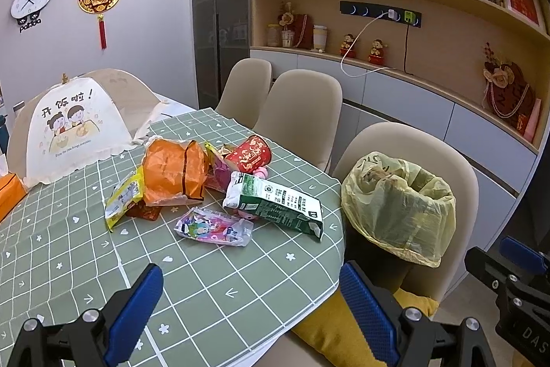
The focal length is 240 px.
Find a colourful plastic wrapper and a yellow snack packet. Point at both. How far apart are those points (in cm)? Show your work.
Colourful plastic wrapper: pixel (213, 229), depth ≈ 36.9 cm
Yellow snack packet: pixel (123, 200), depth ≈ 36.6 cm
Offset across the image ≈ 16.3 cm
Depth offset = 36.9 − 36.6 = 0.3 cm
Distance = √(offset across the image² + depth offset²) = √(16.3² + 0.3²) = 16.3 cm
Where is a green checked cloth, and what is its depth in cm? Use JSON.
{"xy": [57, 266], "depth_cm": 30.0}
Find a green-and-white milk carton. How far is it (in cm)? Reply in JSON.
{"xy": [275, 207], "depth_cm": 35.4}
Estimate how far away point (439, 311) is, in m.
0.65
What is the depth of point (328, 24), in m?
1.11
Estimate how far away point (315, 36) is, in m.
1.16
